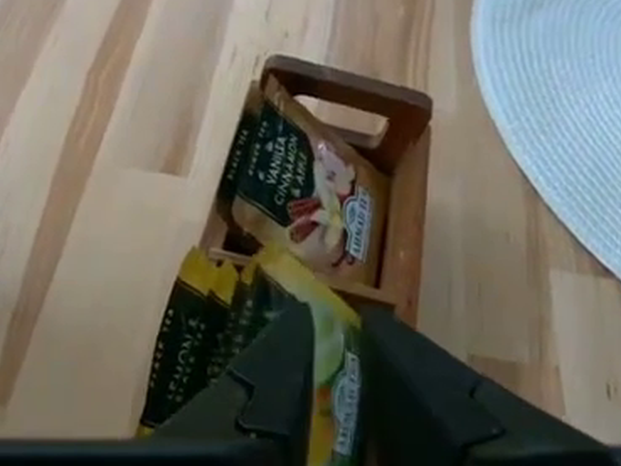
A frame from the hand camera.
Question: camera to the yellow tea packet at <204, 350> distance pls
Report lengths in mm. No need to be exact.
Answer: Approximately 157mm

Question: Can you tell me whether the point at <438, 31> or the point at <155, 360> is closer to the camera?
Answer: The point at <155, 360>

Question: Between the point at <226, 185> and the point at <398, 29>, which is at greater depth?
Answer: The point at <398, 29>

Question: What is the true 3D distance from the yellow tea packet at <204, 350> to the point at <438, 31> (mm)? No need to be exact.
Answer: Approximately 262mm

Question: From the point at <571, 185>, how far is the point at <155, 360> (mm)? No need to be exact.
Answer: Approximately 239mm

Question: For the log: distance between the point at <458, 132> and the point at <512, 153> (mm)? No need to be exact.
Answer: Approximately 31mm

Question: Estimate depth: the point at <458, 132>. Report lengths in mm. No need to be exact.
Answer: Approximately 299mm

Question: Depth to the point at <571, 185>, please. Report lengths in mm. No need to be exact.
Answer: Approximately 294mm

